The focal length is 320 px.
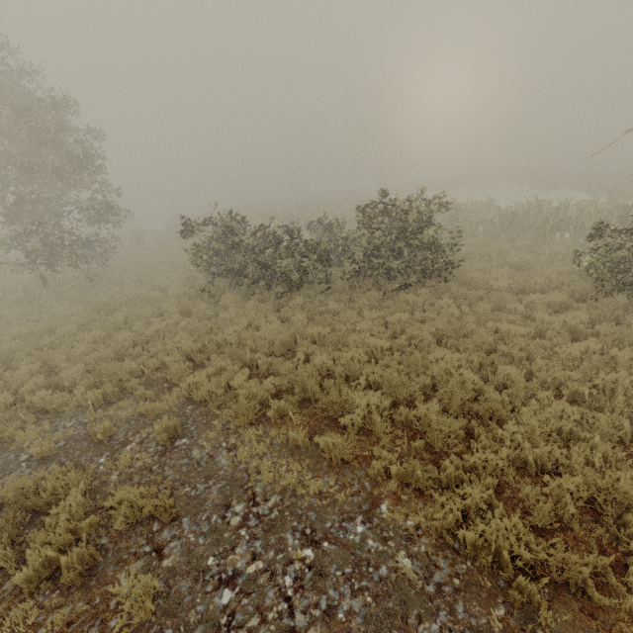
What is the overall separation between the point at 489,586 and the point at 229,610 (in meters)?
2.96

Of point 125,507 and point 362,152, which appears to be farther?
point 362,152

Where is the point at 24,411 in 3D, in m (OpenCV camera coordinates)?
(-7.08, 2.31, 7.66)

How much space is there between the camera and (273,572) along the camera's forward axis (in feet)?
13.0

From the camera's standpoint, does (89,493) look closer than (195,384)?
Yes

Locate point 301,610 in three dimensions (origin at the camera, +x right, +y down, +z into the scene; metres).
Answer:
(-0.17, 3.32, 3.58)

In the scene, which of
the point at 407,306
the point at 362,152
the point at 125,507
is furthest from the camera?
the point at 362,152

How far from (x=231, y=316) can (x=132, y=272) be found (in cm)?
1188

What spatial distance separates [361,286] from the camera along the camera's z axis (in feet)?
38.5

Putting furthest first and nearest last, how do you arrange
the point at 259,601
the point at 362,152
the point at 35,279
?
the point at 362,152 → the point at 35,279 → the point at 259,601

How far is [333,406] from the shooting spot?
6.22m

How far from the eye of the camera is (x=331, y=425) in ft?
20.2

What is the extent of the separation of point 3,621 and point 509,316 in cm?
1079

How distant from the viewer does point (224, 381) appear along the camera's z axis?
7.46 metres

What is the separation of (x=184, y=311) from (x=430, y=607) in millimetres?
11502

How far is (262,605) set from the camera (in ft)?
12.0

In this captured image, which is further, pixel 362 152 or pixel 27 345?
pixel 362 152

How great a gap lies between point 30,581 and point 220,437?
2.94 m

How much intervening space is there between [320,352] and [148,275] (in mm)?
14399
